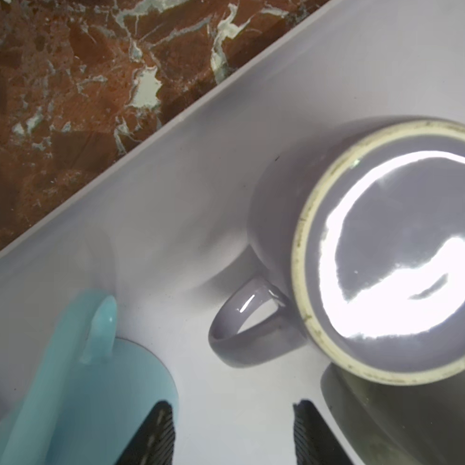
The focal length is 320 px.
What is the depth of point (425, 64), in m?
0.166
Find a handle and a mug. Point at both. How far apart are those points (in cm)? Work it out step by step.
Handle: pixel (39, 411), depth ≈ 10.9 cm
Mug: pixel (395, 220), depth ≈ 9.0 cm
Offset in the image plane ≈ 12.8 cm
Depth offset = 10.9 - 9.0 = 1.9 cm
Total distance = √(offset in the image plane² + depth offset²) = √(12.8² + 1.9²) = 12.9 cm
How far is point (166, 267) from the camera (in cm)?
17.9
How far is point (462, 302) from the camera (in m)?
0.094
